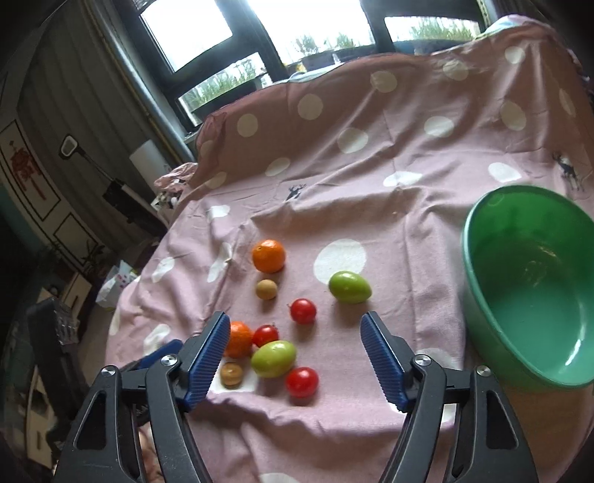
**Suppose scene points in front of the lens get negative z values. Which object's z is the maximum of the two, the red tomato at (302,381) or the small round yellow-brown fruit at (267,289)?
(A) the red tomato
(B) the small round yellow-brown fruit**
A

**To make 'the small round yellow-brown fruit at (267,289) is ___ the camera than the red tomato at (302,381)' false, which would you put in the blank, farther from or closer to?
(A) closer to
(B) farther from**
A

